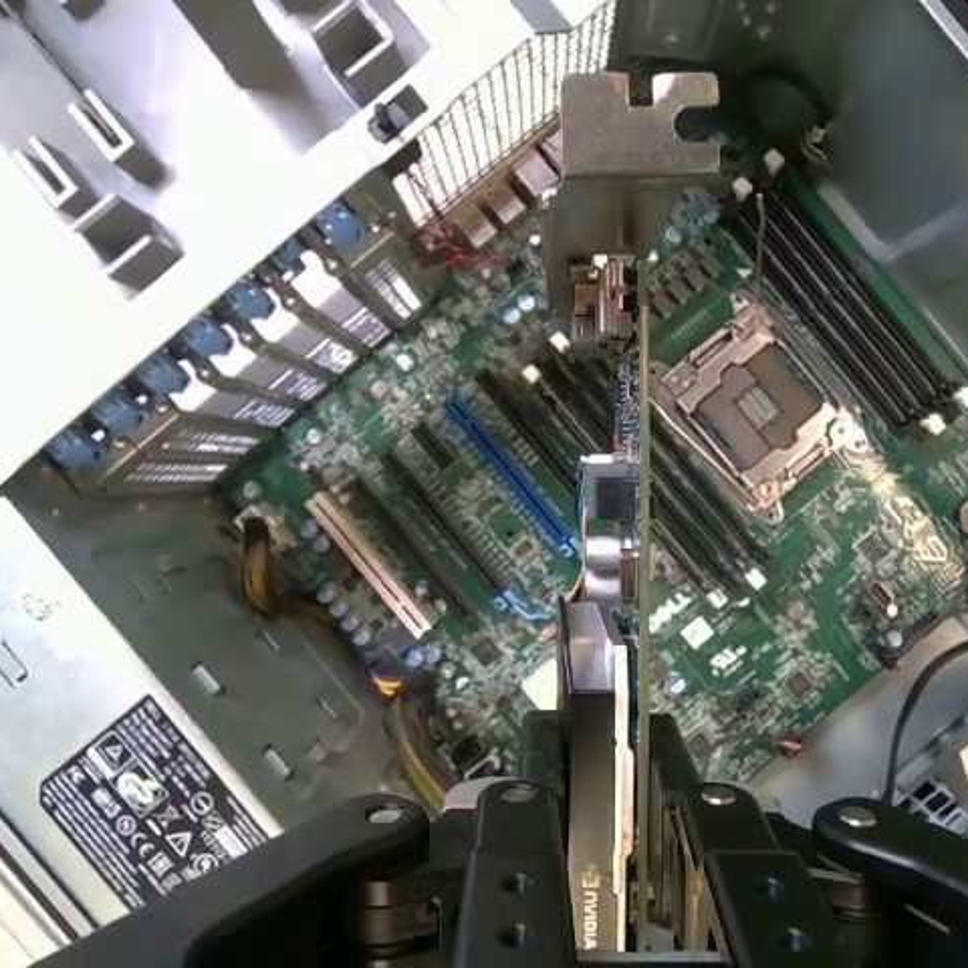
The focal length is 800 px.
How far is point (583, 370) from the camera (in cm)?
39.2
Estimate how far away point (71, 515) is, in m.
0.28
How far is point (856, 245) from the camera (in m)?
0.39
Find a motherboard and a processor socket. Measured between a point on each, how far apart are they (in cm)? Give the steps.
Motherboard: at (835, 509), depth ≈ 39.7 cm
Processor socket: at (741, 402), depth ≈ 39.5 cm
Gap across the image ≈ 7.1 cm
Depth gap = 39.7 − 39.5 = 0.2 cm
Total distance = √(gap across the image² + depth gap²) = √(7.1² + 0.2²) = 7.1 cm
